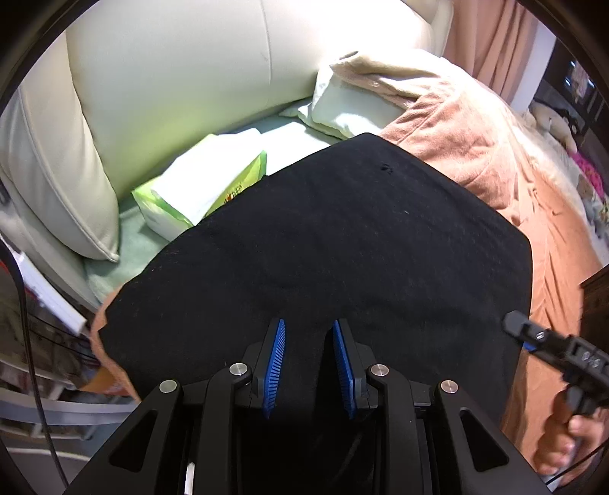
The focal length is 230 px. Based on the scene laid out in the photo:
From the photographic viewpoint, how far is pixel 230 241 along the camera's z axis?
13.8 centimetres

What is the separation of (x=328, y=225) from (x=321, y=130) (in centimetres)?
30.8

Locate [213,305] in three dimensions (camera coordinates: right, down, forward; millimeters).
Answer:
(-48, 22, 116)

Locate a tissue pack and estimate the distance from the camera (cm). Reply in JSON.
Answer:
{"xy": [206, 186], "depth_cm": 18.5}

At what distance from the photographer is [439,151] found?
259 mm

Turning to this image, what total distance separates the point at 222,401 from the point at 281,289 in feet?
0.235

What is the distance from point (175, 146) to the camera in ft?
0.787

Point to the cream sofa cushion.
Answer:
[183, 75]

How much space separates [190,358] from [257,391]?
5.1 cm

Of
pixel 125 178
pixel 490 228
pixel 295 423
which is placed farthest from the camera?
pixel 125 178

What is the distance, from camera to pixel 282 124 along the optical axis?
0.378 m

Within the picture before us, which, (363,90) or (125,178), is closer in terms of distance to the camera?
(125,178)

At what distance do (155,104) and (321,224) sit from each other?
0.222m

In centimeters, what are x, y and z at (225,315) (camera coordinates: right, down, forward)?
(-4.1, 2.7, 11.4)

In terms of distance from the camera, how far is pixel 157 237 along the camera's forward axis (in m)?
0.218

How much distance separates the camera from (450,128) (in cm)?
24.1

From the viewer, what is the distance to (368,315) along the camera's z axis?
0.117 meters

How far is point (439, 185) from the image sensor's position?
0.170 metres

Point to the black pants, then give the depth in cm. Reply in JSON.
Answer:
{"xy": [327, 243], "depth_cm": 14.1}

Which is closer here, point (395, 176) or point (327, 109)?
point (395, 176)
